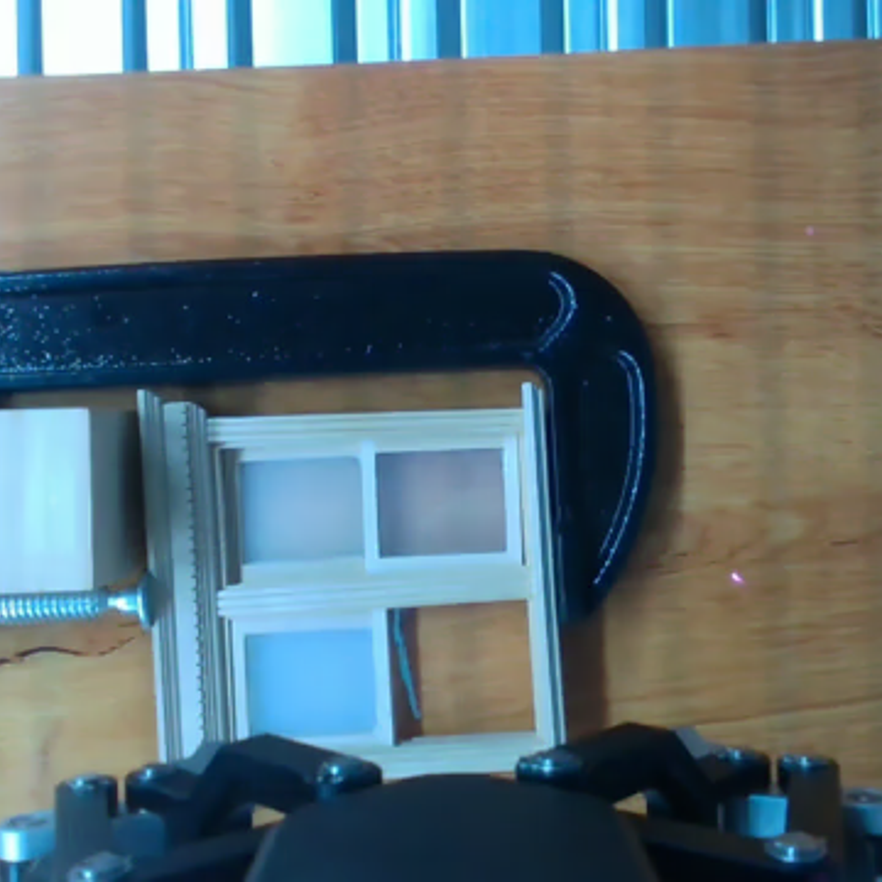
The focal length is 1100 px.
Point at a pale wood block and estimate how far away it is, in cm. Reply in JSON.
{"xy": [23, 476], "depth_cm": 36.8}
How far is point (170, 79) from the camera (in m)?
0.42
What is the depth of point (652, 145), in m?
0.43
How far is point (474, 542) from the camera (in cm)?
42.3
